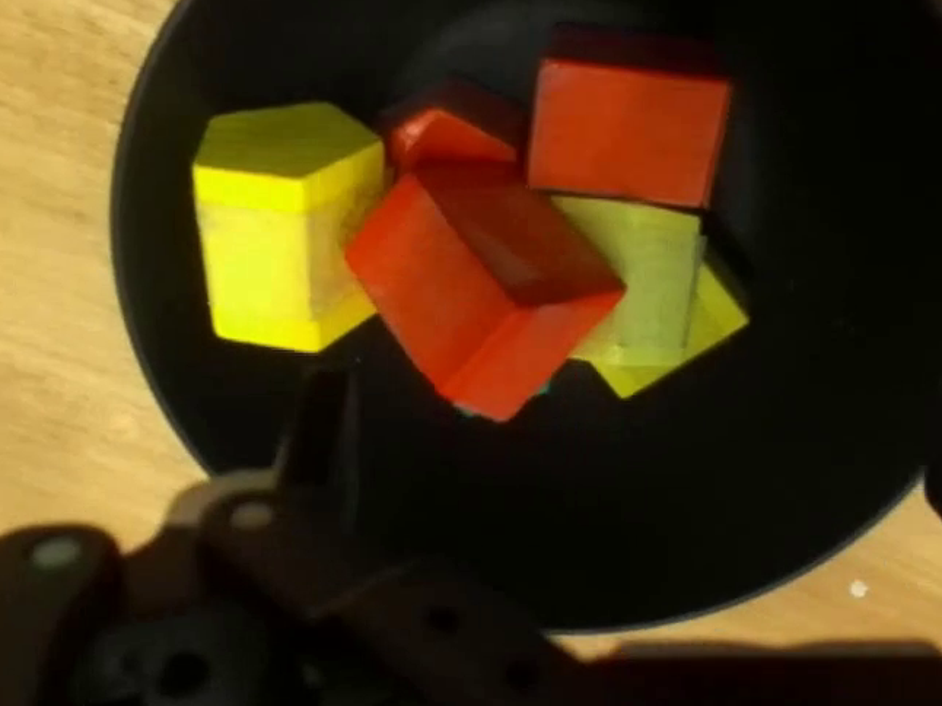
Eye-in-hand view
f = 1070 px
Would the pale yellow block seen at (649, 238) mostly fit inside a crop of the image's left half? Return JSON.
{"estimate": "no"}

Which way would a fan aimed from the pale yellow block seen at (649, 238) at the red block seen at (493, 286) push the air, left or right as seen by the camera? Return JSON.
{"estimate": "left"}

